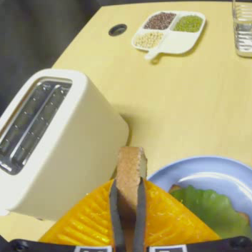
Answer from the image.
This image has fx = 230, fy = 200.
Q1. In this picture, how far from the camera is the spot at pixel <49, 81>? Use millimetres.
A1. 313 mm.

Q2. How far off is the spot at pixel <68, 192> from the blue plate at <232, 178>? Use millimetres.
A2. 219 mm.

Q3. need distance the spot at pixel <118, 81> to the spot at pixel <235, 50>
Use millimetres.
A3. 259 mm.

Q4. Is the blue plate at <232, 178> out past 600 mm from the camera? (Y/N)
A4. N.

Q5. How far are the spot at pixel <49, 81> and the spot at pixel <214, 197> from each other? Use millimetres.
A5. 287 mm.

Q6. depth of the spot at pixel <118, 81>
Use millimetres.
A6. 492 mm.

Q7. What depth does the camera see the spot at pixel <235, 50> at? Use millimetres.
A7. 415 mm.

